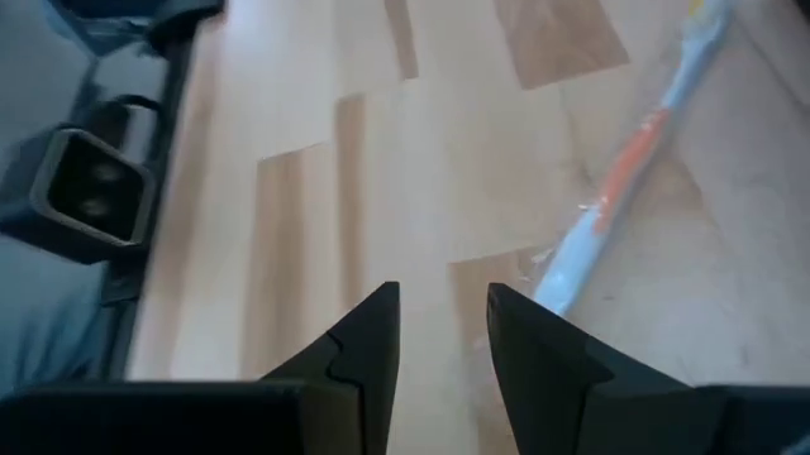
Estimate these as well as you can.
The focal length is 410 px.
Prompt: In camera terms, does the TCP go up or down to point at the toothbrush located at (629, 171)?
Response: Up

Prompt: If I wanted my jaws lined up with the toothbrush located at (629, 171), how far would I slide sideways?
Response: 72mm to the right

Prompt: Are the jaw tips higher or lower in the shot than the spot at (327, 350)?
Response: Higher

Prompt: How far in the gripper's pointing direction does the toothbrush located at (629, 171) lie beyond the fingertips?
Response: 52mm

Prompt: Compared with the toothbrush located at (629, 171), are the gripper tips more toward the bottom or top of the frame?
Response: Bottom

